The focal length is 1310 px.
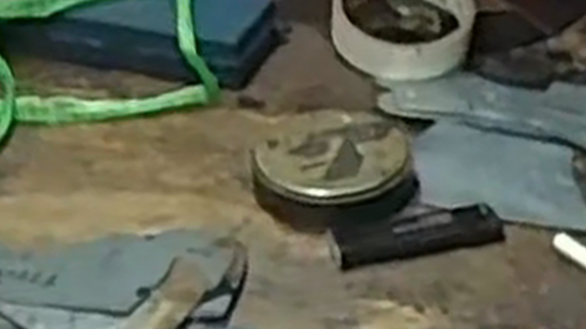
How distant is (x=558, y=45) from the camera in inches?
31.96

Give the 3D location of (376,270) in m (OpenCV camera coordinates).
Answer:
(0.038, 0.049, 0.598)

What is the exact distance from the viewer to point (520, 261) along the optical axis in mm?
600

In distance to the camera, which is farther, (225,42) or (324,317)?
(225,42)

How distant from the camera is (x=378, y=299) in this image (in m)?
0.583

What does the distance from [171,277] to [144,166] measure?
0.107 meters

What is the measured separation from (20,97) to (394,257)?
0.237 m

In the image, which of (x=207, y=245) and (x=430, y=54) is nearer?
(x=207, y=245)

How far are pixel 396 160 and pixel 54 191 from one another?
0.171 m

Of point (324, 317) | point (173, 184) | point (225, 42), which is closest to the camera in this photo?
point (324, 317)

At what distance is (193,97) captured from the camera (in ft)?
2.367

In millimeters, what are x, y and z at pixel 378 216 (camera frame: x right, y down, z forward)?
(41, 25, 625)

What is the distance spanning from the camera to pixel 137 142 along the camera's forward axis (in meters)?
0.696

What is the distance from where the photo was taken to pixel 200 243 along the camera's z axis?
2.005 ft

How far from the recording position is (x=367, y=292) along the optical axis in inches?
23.13

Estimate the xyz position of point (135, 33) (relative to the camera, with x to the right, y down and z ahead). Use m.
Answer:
(-0.093, -0.078, 0.788)

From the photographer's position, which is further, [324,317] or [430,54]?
[430,54]

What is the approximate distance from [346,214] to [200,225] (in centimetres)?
7.0

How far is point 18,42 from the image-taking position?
2.545 feet

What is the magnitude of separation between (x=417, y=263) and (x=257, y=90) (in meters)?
0.205

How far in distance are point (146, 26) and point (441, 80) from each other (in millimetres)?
178

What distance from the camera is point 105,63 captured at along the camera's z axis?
790mm

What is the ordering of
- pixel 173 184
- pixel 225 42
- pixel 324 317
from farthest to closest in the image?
pixel 225 42
pixel 173 184
pixel 324 317
